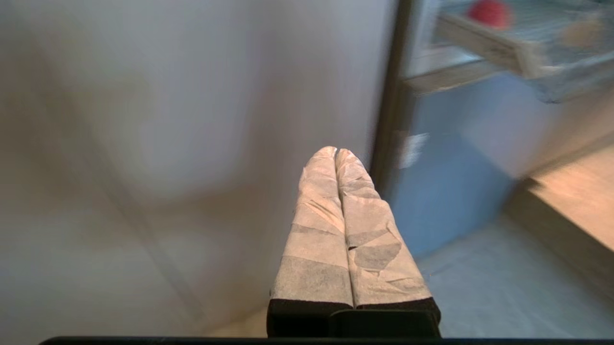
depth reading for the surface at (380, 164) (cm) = 79
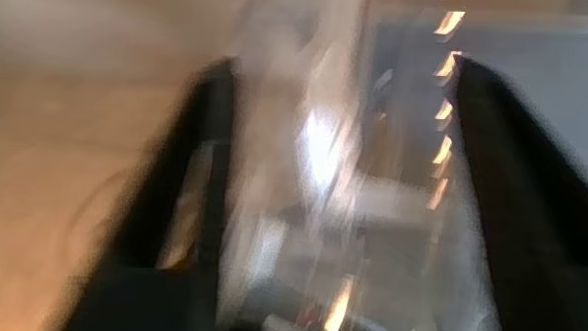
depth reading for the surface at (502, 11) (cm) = 39
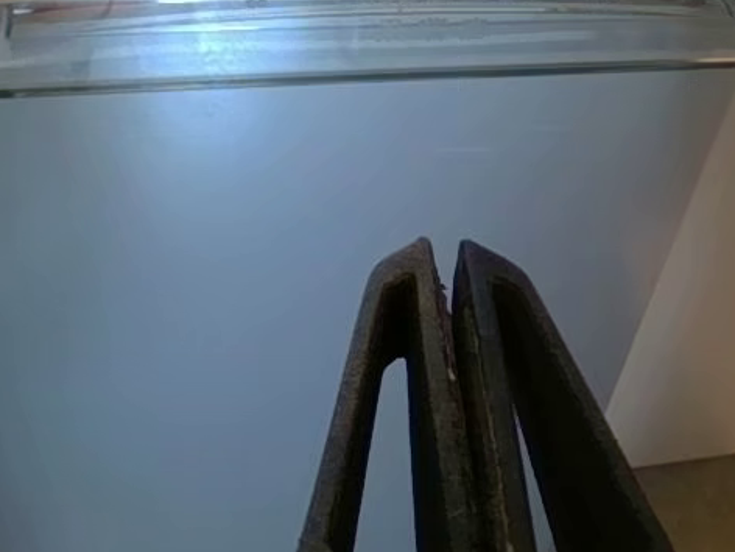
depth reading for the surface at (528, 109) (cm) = 70
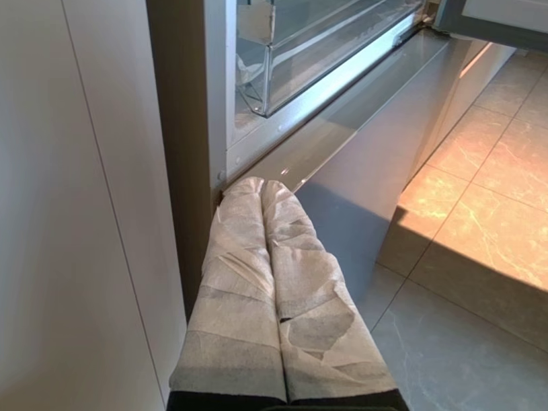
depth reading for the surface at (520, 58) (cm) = 245
